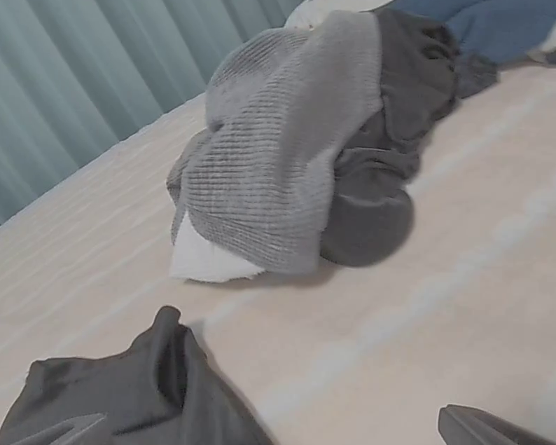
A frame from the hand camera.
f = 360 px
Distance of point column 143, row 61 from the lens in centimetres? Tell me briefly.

Close to 121.0 cm.

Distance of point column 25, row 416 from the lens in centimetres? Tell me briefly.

Close to 17.8 cm.

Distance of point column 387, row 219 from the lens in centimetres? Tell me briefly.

Close to 19.1 cm.

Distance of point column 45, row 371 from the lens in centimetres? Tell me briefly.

Close to 19.6 cm.

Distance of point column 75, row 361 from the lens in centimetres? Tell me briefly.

Close to 21.0 cm.

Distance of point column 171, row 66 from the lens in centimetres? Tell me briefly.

Close to 125.1 cm.

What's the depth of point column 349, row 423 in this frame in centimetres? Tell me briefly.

Estimated at 12.9 cm.

